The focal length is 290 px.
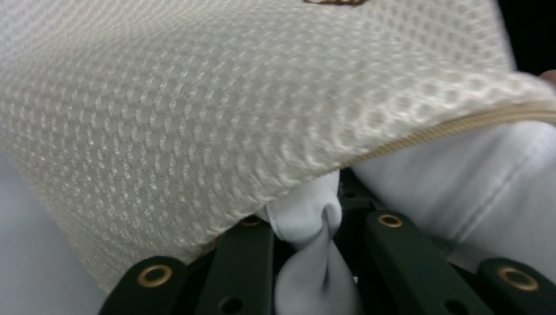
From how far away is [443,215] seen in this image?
0.081m

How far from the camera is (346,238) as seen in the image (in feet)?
0.273

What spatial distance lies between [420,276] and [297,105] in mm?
44

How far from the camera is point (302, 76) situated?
0.227 ft

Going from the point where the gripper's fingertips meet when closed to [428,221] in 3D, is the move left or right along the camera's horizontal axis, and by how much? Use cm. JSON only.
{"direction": "right", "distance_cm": 3.4}

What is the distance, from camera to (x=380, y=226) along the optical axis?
73 millimetres

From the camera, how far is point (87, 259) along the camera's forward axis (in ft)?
0.331

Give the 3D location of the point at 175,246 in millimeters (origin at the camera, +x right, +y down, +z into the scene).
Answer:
(-30, 26, 83)

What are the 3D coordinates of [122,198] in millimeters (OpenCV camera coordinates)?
(-48, 13, 87)

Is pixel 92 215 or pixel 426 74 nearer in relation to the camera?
pixel 426 74

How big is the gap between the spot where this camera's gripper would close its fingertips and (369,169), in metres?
0.031

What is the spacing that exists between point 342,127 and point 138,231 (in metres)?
0.069

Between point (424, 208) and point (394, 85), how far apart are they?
0.132ft

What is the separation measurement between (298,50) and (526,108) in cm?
5.3

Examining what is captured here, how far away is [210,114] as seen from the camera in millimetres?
72

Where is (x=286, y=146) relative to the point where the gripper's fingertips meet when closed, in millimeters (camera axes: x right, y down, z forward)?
(-8, -10, -50)

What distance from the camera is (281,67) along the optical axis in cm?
7.2

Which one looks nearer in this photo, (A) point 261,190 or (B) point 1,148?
(A) point 261,190

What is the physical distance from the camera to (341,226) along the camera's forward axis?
8.2cm

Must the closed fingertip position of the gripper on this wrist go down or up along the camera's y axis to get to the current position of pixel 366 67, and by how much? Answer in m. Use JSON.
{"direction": "up", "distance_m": 0.029}

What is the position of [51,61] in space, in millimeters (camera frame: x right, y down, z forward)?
(-77, -33, 96)

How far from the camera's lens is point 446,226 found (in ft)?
0.266

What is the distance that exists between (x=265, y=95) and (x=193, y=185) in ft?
0.104

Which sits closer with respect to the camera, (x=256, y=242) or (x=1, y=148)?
(x=256, y=242)

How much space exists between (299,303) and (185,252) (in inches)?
1.46
